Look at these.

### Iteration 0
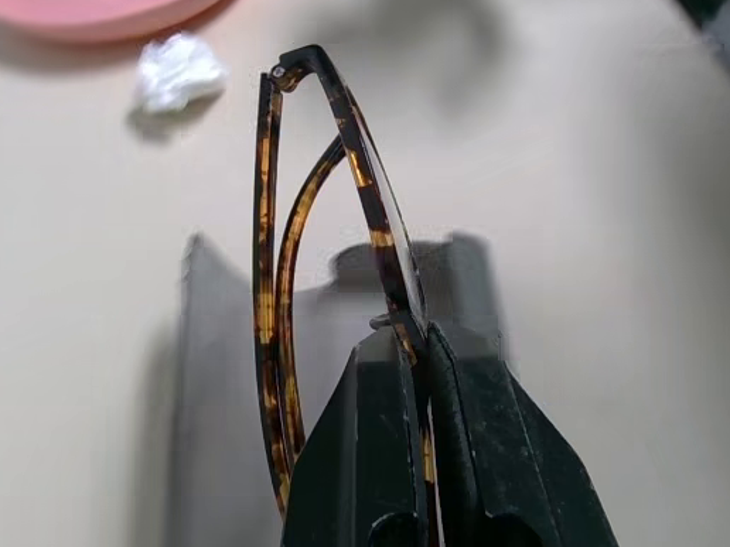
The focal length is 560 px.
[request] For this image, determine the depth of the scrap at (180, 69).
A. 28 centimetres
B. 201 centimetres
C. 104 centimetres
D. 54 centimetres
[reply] A.
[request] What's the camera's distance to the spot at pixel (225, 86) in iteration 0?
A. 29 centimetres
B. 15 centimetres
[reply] A.

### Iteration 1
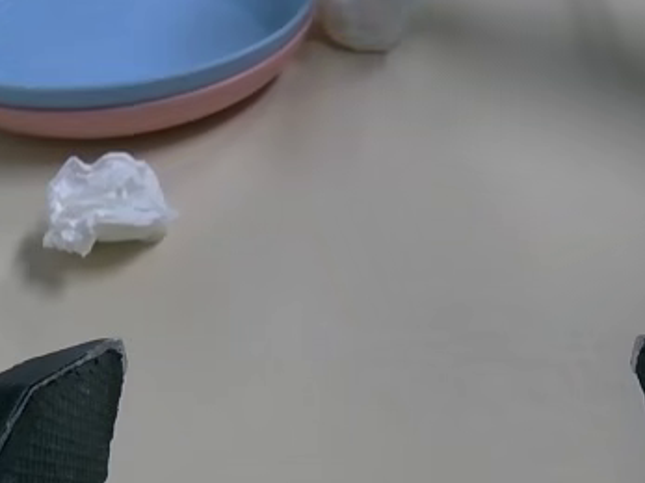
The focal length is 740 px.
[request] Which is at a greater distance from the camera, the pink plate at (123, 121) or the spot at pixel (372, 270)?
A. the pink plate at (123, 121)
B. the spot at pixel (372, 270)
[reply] A.

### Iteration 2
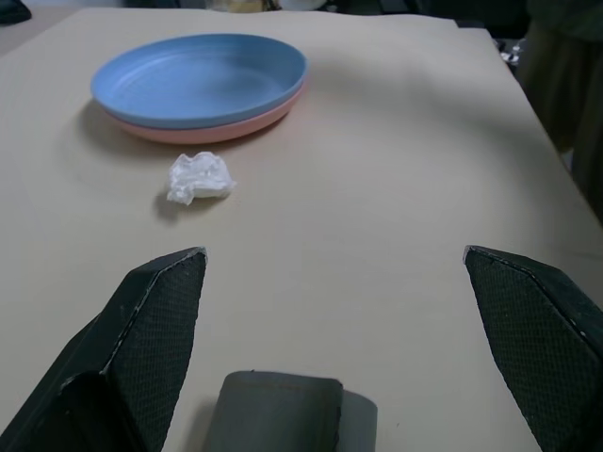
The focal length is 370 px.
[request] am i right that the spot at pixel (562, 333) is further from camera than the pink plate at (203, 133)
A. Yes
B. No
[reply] B.
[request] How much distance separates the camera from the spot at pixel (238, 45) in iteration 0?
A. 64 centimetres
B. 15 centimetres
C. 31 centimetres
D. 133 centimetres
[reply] C.
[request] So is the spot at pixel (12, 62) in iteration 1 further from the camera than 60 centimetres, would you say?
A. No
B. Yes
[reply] A.
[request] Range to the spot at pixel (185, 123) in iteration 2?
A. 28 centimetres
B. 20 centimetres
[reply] A.
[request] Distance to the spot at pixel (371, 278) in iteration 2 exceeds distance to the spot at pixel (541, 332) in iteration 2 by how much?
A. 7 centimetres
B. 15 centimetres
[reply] B.
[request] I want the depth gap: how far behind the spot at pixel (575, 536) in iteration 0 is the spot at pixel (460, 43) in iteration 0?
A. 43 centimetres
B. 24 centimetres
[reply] B.
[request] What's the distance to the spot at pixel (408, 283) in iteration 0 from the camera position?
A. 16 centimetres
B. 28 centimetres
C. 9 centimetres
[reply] C.
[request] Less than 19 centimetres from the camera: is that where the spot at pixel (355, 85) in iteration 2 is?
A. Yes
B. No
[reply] B.
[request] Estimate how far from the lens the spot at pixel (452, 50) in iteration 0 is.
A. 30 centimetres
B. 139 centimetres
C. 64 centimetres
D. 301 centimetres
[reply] A.
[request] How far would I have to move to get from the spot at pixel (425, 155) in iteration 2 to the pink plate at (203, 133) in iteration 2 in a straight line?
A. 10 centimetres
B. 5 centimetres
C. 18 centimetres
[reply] C.
